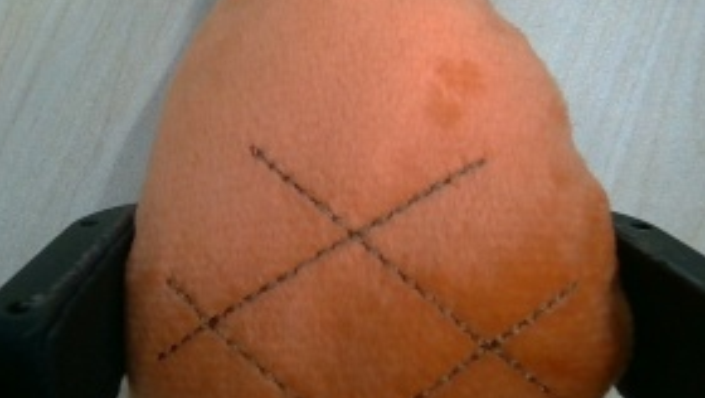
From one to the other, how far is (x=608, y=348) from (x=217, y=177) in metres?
0.052

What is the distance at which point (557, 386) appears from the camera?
6.5cm

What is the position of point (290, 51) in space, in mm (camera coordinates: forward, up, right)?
(68, 18, -8)

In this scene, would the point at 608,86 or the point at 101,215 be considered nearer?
the point at 101,215

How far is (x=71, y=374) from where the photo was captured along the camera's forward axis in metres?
0.063

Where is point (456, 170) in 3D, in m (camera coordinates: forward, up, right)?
(0.065, 0.003, 0.012)

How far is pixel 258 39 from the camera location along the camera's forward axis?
0.230 ft

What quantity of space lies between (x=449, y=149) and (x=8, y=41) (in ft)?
0.328

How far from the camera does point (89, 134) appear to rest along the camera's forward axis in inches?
4.40

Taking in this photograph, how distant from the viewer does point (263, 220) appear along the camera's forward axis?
6.4 centimetres

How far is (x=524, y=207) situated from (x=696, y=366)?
3.1 centimetres

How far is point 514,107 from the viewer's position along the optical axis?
0.224 feet

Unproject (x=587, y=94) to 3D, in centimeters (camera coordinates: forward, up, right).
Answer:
(12.7, 2.3, 5.2)

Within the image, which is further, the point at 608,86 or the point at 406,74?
the point at 608,86

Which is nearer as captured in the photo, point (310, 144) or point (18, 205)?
point (310, 144)

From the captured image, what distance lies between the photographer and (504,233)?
0.064 metres

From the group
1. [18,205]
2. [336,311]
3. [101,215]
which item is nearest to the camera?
[336,311]

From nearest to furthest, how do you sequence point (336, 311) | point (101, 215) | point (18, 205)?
point (336, 311) < point (101, 215) < point (18, 205)

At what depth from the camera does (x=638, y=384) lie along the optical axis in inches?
3.25

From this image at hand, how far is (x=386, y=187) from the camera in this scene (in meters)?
0.064

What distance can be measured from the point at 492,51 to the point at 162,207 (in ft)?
0.151

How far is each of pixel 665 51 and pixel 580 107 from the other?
0.024m
